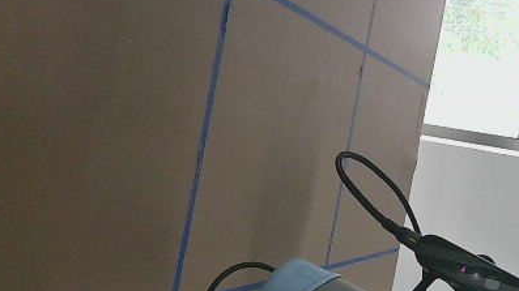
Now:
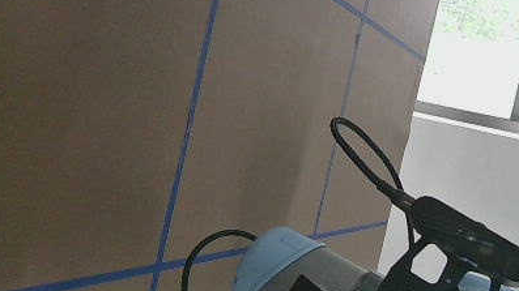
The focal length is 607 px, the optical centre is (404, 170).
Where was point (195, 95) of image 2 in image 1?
[204, 137]
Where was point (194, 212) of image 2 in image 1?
[206, 250]
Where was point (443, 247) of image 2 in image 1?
[451, 283]
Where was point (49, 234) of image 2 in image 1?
[66, 281]
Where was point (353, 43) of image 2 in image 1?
[357, 75]
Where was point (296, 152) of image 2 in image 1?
[305, 185]
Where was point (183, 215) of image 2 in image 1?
[196, 255]
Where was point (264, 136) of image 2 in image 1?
[273, 171]
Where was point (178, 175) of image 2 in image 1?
[190, 215]
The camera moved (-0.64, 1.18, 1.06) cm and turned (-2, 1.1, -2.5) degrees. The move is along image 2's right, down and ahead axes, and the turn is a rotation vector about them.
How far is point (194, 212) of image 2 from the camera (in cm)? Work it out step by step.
In image 1: (206, 250)
Lens distortion: small
Corrected for the turn = (206, 250) rotated by (2, -1.1, 2.5) degrees = (191, 220)
Disparity in y = 220 − 212 = 8 px, too small to triangulate
Depth by eye ≈ 73.7 cm
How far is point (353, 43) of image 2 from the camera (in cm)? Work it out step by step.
In image 1: (357, 75)
Lens distortion: small
Corrected for the turn = (357, 75) rotated by (2, -1.1, 2.5) degrees = (350, 51)
Disparity in y = 51 − 43 = 8 px, too small to triangulate
Depth by eye ≈ 104.4 cm
